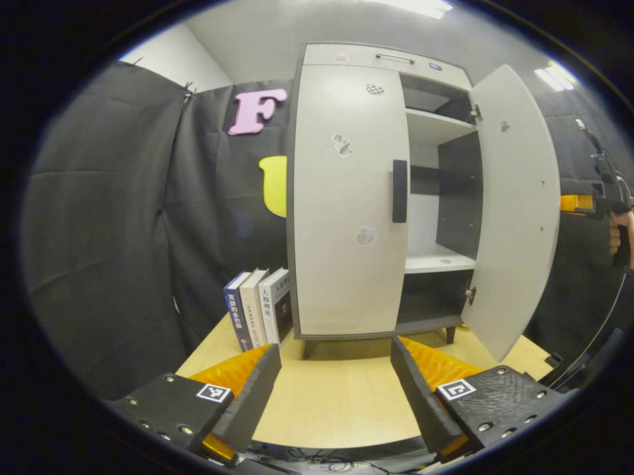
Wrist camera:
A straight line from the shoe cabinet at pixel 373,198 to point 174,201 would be 99.0 centimetres long.
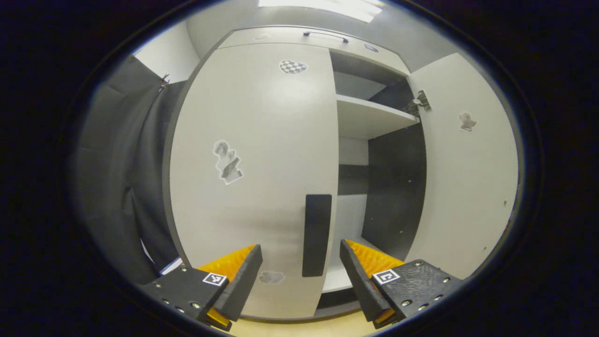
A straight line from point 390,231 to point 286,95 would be 48.7 centimetres long.
